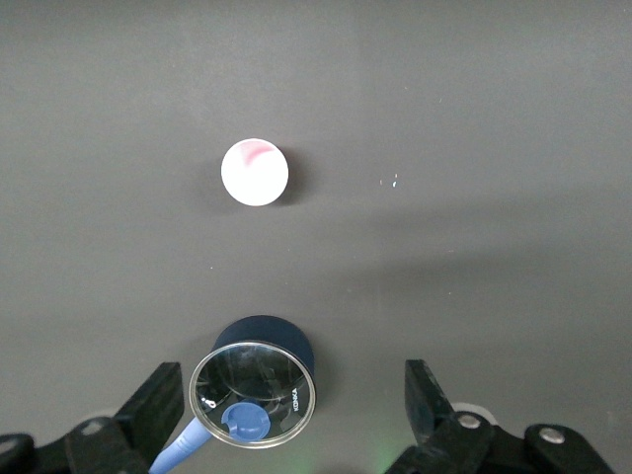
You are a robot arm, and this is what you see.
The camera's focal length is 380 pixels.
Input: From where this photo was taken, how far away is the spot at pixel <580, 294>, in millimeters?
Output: 558 millimetres.
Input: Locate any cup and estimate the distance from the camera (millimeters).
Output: <255, 173>, 453 millimetres
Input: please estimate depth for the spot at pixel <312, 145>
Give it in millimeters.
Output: 504 millimetres.
